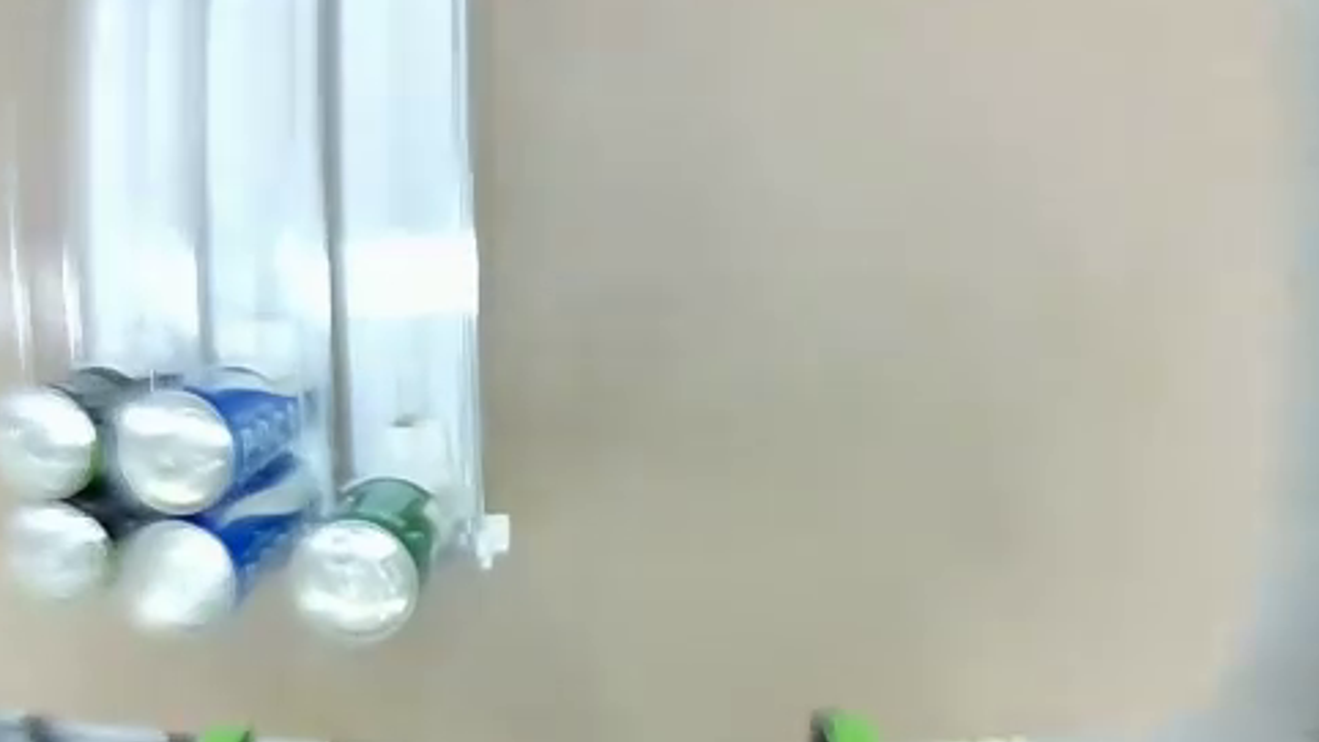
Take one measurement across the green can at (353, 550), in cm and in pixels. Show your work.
True size ~ 4.9 cm
Edge pixels: (309, 533), (423, 579)
Size in pixels = sqrt((423 - 309)**2 + (579 - 533)**2) = 123 px
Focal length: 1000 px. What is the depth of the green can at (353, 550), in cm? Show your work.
Depth = focal length * true size / size in pixels = 1000 * 4.9 / 123 = 39.8 cm
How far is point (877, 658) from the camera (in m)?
0.536
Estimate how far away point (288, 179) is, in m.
0.498
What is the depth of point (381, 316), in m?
0.508
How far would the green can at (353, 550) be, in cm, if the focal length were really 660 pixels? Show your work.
Depth = focal length * true size / size in pixels = 660 * 4.9 / 123 = 26.3 cm
